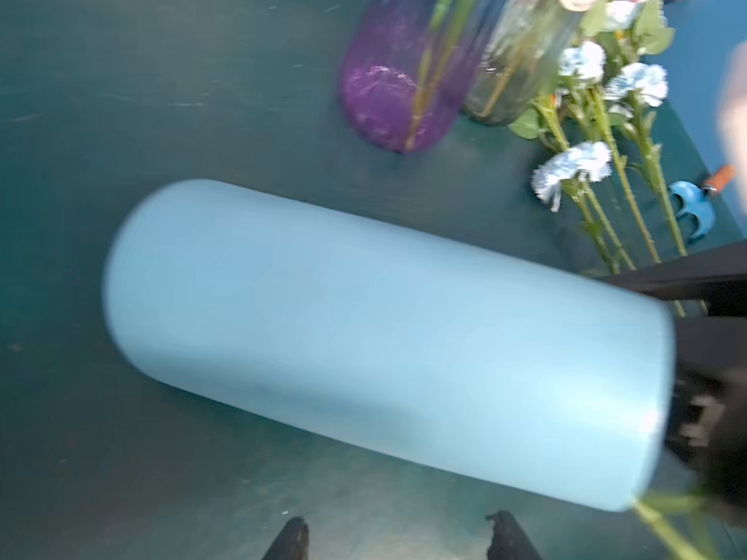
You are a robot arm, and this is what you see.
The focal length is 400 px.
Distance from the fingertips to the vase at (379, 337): 52mm.
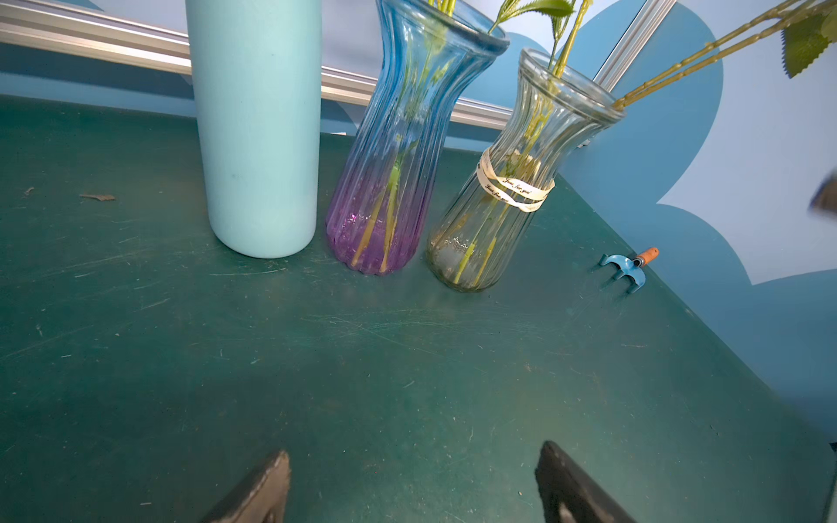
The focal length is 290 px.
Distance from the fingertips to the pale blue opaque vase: 204mm.
